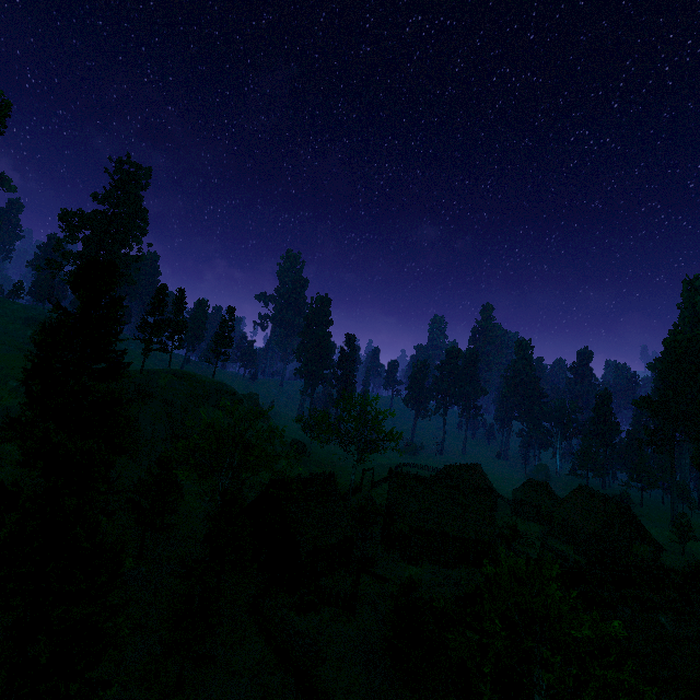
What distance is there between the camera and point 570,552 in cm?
4850

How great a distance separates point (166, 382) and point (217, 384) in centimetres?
964

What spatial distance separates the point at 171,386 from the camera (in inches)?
2485

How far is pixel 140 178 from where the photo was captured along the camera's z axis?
71.4 meters

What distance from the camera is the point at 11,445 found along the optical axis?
40906 mm

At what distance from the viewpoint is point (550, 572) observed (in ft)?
60.1

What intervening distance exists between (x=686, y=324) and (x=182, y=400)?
108 meters

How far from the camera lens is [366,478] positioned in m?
68.2

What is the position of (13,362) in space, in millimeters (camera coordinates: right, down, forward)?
(-53993, 2019, 56188)

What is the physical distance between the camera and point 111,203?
72438 mm

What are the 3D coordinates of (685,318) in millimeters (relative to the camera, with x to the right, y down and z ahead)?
(76326, -7097, 79688)

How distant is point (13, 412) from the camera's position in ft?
155

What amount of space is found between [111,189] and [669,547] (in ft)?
384

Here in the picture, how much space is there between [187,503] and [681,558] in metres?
70.1

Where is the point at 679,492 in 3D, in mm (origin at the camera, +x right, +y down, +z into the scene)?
(68250, 29541, 72438)

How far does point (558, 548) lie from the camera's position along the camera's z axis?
49312mm
